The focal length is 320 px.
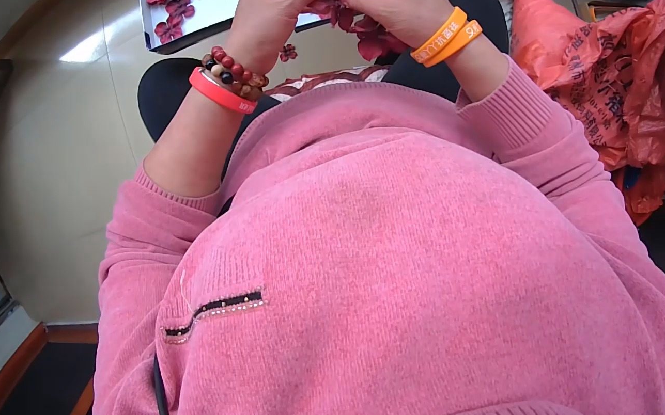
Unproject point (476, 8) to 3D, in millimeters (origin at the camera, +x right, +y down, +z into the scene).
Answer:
(244, -337, 420)

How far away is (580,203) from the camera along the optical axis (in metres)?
0.217

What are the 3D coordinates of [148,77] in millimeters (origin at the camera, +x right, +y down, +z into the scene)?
(-351, -233, 484)

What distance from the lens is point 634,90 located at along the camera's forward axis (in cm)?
39.5

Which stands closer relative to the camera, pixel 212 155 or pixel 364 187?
pixel 364 187

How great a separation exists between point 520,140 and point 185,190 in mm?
304

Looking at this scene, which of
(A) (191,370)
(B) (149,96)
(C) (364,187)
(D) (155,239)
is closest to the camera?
(A) (191,370)

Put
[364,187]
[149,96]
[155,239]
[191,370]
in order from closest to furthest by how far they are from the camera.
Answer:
[191,370] → [364,187] → [155,239] → [149,96]

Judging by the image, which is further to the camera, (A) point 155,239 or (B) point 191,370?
(A) point 155,239

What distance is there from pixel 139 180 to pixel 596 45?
0.806 m

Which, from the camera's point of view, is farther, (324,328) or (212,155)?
(212,155)

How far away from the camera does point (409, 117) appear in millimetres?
283

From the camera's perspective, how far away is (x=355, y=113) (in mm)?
280

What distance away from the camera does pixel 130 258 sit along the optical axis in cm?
23.5

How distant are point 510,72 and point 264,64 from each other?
21.0 centimetres

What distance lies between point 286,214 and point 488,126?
0.677 ft

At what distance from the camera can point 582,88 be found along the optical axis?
0.489m

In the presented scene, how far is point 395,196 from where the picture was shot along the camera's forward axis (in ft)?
0.547

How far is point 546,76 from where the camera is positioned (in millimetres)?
523

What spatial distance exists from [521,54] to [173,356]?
794 mm

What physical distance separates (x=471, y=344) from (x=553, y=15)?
2.681ft

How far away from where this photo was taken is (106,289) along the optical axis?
21.2 centimetres

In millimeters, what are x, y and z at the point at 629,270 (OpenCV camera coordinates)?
(185, 46, 130)
